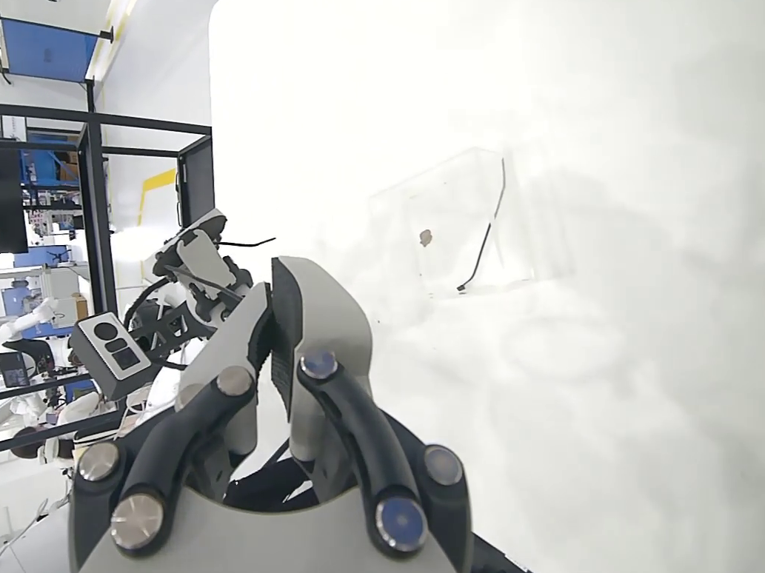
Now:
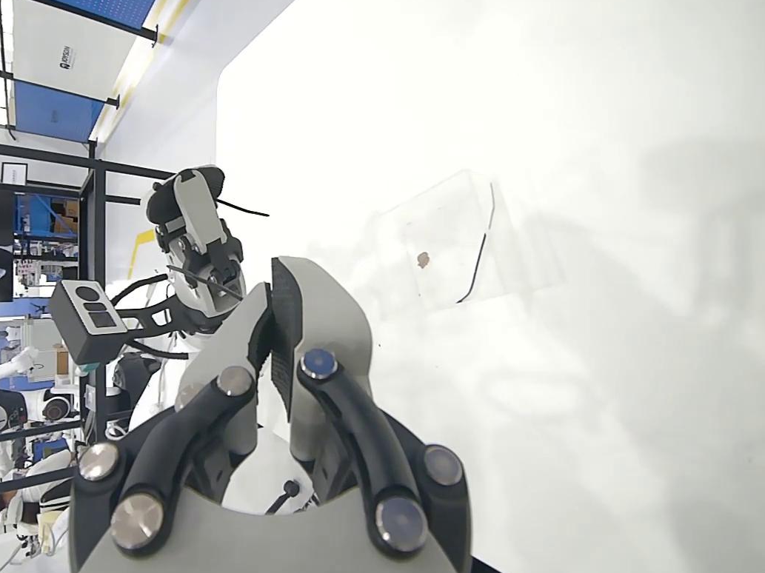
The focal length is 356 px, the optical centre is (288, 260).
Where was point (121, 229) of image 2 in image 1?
[127, 175]
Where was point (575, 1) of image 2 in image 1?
out of view
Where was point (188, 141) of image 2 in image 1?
[184, 84]
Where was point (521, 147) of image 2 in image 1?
[544, 119]
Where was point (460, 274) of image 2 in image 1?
[465, 256]
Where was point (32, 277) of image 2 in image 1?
[44, 227]
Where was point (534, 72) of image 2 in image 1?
[566, 28]
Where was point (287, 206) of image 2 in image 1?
[286, 168]
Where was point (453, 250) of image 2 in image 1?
[459, 231]
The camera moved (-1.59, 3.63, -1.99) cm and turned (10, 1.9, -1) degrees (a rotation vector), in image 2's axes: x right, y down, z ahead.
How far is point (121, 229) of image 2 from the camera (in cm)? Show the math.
In image 1: (127, 175)
Lens distortion: small
Without the rotation = (127, 175) rotated by (-10, -1.9, 1) degrees = (118, 235)
Shift in y = 235 - 229 = 6 px, too small to triangulate
Estimated depth: about 334.8 cm
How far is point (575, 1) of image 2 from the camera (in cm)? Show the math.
In image 1: out of view, so can't triangulate
Estimated depth: about 22.3 cm
